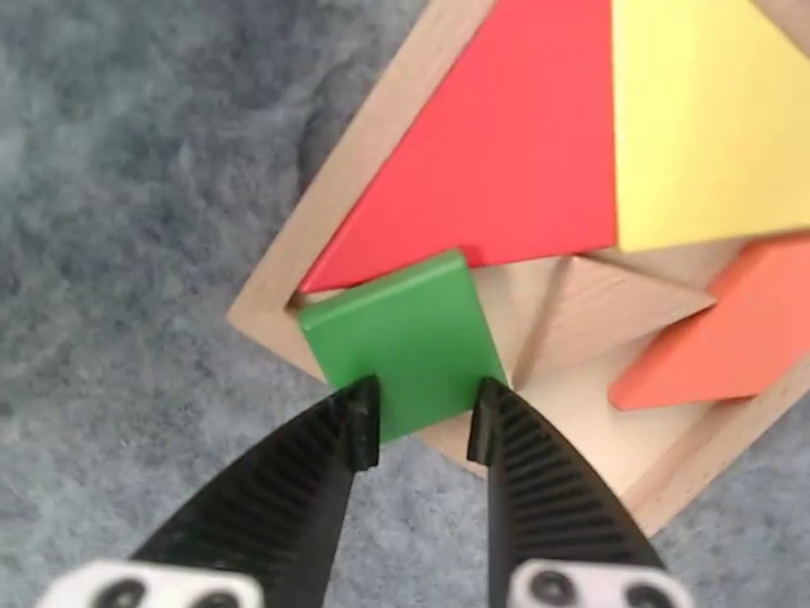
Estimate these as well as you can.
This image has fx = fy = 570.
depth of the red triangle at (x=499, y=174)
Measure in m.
0.118
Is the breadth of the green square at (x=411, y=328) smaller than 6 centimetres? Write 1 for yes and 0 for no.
1
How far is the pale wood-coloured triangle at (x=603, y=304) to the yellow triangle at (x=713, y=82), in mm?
50
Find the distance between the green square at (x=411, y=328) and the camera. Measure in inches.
4.7
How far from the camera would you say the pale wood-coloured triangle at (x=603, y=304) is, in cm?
13.2
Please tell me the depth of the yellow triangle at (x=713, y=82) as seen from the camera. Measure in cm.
11.4
